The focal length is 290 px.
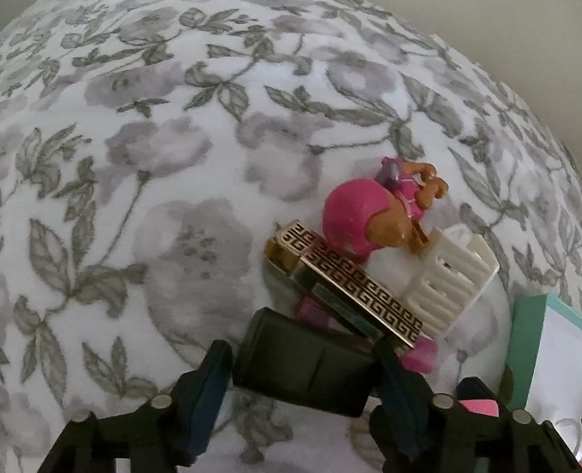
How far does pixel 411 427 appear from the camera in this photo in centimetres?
6.3

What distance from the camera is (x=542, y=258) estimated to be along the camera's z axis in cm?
18.1

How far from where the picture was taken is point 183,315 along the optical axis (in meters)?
0.127

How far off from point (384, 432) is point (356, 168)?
0.143 m

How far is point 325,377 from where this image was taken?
3.66 inches

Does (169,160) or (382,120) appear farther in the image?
(382,120)

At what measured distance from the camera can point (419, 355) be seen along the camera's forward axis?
0.129 metres

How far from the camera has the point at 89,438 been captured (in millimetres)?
49

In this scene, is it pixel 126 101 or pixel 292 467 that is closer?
pixel 292 467

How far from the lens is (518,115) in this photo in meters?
0.250

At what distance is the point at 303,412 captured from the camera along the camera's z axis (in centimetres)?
12.0

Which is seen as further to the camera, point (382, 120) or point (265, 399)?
point (382, 120)

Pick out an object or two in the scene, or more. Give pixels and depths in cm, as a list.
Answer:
- black case (305, 370): 9.2 cm

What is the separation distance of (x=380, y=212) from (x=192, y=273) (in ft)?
0.303

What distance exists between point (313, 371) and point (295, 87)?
17.9 cm

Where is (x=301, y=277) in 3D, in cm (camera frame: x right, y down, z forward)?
(0.5, 1.8, 12.8)

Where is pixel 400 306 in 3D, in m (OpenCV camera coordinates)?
(0.051, 0.031, 0.123)

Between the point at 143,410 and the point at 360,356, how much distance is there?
0.077m
